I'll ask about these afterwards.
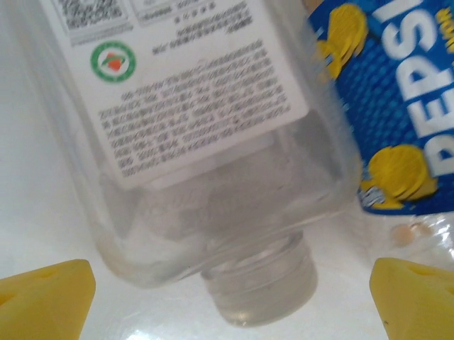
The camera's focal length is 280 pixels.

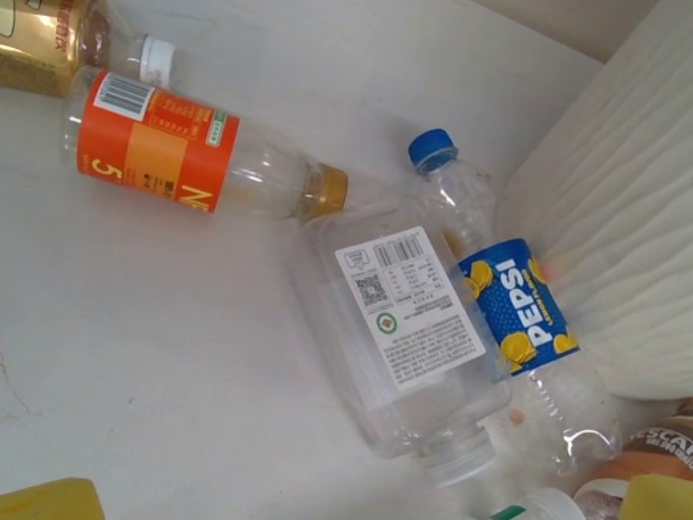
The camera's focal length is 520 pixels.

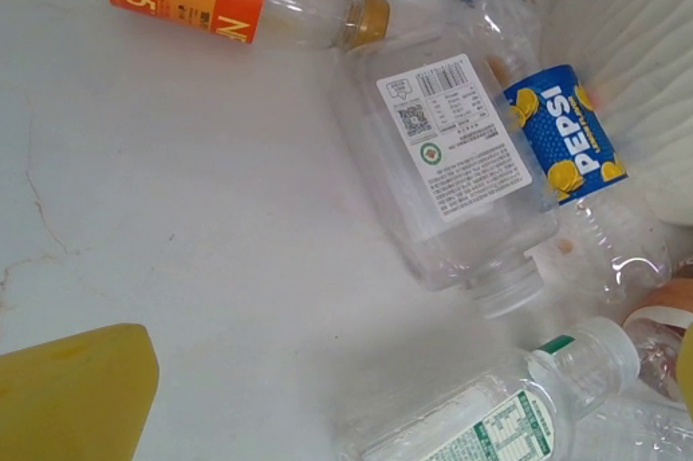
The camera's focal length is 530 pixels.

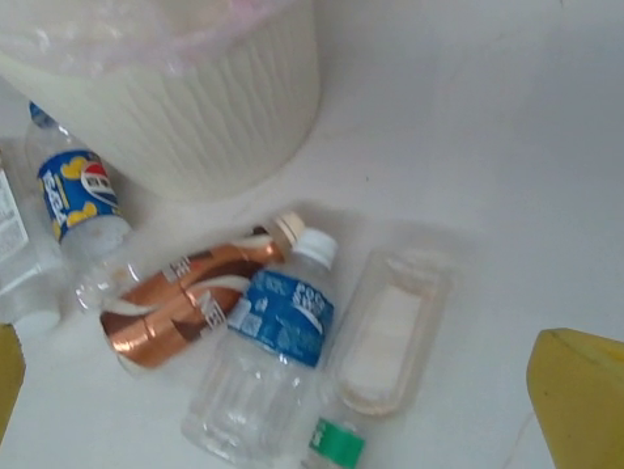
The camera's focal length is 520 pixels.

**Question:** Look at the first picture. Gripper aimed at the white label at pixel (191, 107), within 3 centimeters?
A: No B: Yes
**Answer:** A: No

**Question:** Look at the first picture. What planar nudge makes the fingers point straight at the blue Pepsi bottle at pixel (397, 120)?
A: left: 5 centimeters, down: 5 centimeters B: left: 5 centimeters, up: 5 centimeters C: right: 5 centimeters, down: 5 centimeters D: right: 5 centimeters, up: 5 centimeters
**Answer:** D: right: 5 centimeters, up: 5 centimeters

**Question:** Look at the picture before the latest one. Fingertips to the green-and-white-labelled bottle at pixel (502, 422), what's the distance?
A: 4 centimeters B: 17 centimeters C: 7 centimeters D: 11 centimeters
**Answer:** B: 17 centimeters

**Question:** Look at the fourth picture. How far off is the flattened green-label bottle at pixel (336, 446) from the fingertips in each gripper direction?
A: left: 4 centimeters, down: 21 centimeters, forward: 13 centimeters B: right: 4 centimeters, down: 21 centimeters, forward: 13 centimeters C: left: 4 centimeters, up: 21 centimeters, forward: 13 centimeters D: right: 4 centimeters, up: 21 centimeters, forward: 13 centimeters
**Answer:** B: right: 4 centimeters, down: 21 centimeters, forward: 13 centimeters

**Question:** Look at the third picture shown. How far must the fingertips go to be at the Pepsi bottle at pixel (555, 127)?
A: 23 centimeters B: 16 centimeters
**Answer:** A: 23 centimeters

